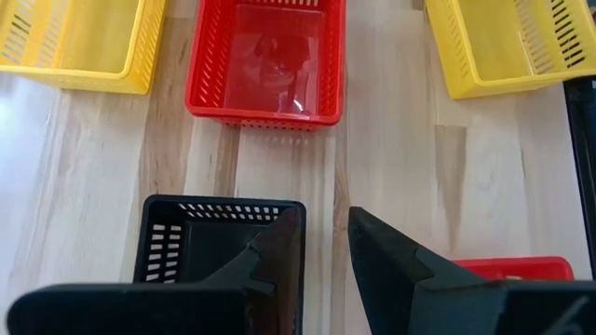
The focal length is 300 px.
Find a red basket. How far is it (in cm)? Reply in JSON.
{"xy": [265, 83], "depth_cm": 29.1}
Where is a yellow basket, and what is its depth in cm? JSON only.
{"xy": [79, 45], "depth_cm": 29.3}
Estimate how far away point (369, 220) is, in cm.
9.2
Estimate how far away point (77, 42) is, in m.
0.29
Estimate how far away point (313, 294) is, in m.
0.25
